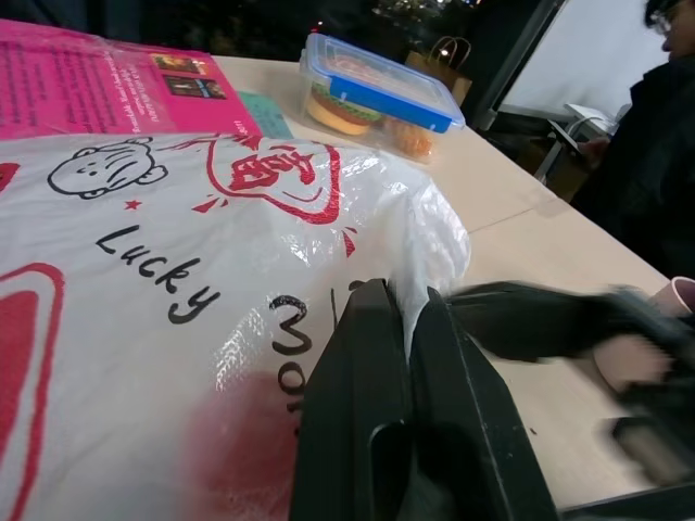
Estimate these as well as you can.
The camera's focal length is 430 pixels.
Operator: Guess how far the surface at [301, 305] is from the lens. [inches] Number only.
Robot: 4
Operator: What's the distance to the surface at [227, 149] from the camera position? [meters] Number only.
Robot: 0.15
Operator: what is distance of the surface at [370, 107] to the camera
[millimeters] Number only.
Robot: 487
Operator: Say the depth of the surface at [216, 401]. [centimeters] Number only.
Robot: 9
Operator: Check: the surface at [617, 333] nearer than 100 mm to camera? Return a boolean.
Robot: false
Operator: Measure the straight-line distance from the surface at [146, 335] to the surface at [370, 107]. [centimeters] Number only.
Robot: 44
